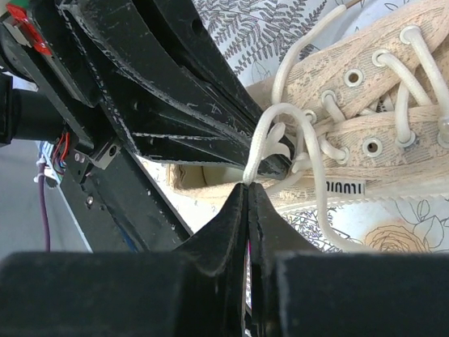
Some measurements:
The approach-axis offset between the TCP and the shoe at [441, 100] is 1 inch.
The sideways correction needed to align the end effector with the shoe at [441, 100] is 3 inches to the right.
